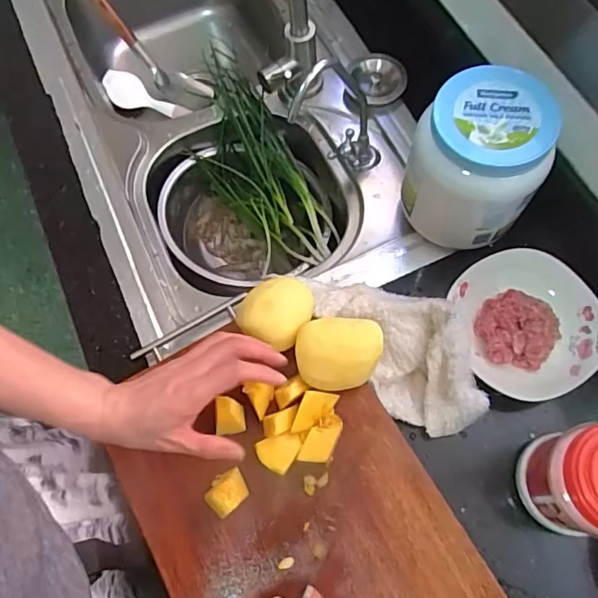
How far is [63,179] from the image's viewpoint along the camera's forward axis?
705 mm

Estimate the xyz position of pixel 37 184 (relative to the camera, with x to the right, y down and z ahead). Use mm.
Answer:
(-347, -152, 689)

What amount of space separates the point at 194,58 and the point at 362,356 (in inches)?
30.47

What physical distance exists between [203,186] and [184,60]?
13.37 inches

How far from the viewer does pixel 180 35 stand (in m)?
1.003

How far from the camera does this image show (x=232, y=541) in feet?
1.644

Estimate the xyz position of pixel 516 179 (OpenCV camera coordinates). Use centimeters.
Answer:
(21.8, -12.0, 52.2)

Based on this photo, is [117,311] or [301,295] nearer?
[301,295]

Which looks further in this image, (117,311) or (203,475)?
(117,311)

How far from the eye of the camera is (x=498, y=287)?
598mm

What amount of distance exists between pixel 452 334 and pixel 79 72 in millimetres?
678

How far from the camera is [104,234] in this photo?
0.664 meters

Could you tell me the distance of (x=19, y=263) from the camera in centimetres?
158.2

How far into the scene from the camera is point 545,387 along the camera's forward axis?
547 mm

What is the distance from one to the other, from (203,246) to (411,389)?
397 millimetres

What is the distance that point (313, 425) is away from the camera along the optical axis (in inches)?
20.51

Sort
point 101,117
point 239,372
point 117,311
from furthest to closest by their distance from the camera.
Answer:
1. point 101,117
2. point 117,311
3. point 239,372

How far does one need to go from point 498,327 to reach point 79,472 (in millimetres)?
454

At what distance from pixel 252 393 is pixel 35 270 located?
1.307 m

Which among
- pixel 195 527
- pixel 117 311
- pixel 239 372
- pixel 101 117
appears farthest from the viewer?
pixel 101 117

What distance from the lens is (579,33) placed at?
57.8cm

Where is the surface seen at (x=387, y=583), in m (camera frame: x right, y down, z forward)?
(0.082, 0.264, 0.481)
